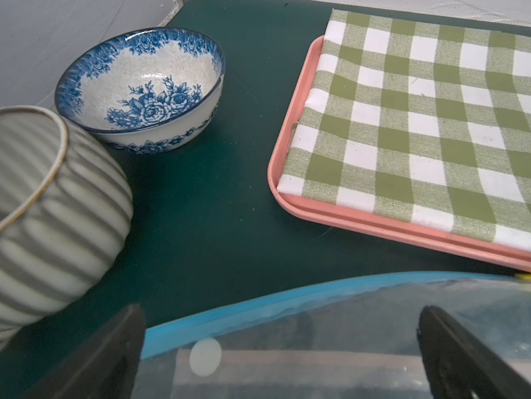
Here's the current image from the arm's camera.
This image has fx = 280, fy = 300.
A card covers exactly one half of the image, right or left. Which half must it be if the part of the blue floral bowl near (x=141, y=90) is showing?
right
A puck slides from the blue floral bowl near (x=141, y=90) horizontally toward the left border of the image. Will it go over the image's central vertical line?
no
